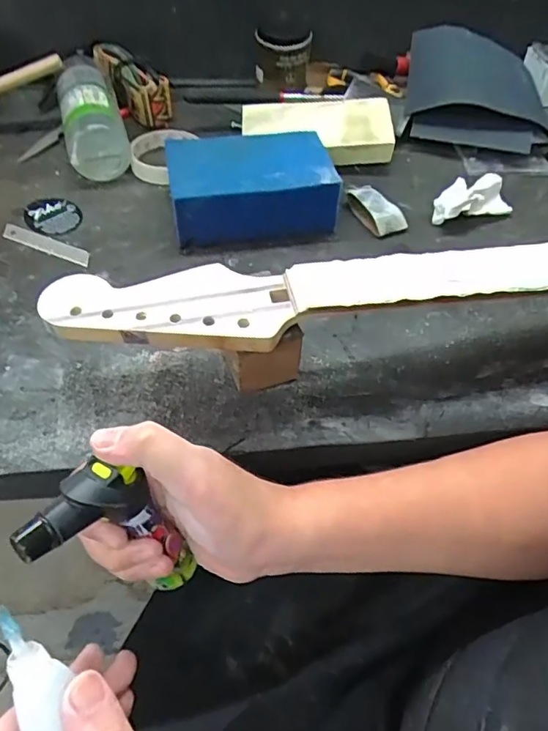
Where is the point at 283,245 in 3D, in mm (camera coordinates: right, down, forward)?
(10, -121, 532)

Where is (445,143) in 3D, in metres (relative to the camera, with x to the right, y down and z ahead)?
(0.206, -0.267, 0.639)

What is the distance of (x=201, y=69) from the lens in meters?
0.76

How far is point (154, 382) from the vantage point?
0.42 metres

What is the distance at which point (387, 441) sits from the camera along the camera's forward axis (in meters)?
0.40

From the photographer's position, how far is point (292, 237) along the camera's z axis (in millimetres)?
537

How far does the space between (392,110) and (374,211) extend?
0.641ft

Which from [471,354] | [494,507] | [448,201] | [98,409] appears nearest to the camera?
[494,507]

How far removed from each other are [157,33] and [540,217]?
0.57m

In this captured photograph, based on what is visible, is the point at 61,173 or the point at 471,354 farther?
the point at 61,173

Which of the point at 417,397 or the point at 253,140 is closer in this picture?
the point at 417,397

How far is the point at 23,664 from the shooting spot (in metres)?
0.25

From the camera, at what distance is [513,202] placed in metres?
0.57

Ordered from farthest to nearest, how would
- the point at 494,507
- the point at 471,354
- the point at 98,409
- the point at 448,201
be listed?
the point at 448,201 > the point at 471,354 > the point at 98,409 > the point at 494,507

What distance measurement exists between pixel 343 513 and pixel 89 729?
0.17 m

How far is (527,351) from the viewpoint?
45.2cm

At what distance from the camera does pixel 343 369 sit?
43.4cm

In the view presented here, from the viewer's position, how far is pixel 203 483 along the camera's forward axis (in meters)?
0.28

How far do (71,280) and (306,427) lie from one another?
0.20 m

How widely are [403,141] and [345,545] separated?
51.6 centimetres

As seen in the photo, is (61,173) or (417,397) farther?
(61,173)

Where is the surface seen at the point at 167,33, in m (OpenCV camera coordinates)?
(-0.148, -0.462, 0.740)

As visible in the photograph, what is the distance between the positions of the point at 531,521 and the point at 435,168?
44.6 cm
